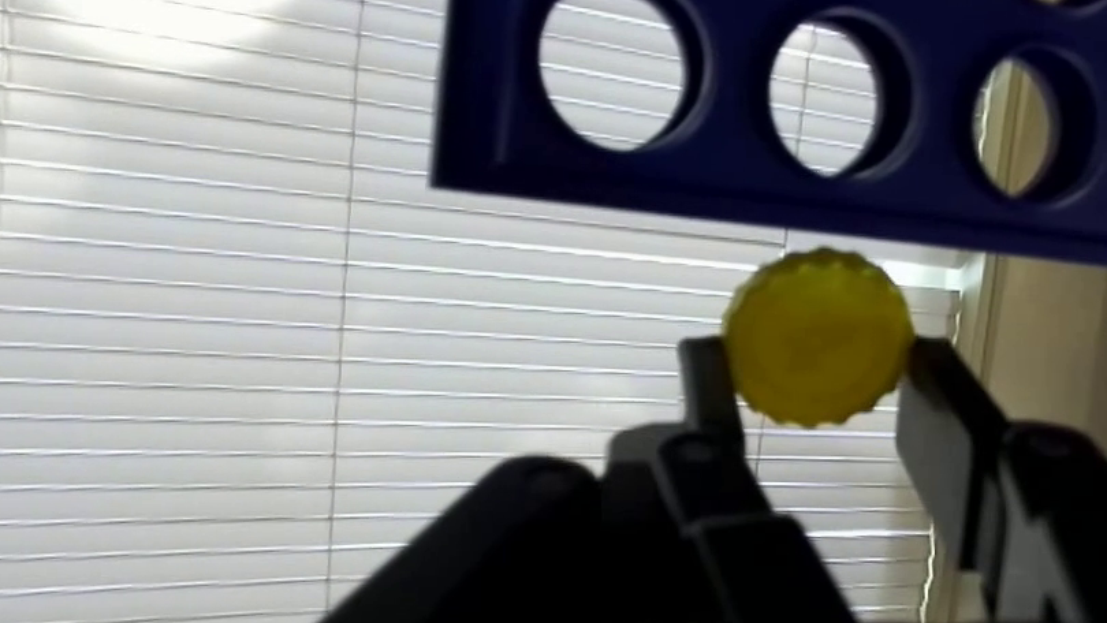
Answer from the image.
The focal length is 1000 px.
**Question:** open gripper how much for the yellow disc? Answer in a sentence.
**Answer:** The real width of the yellow disc is roughly 3.0 cm.

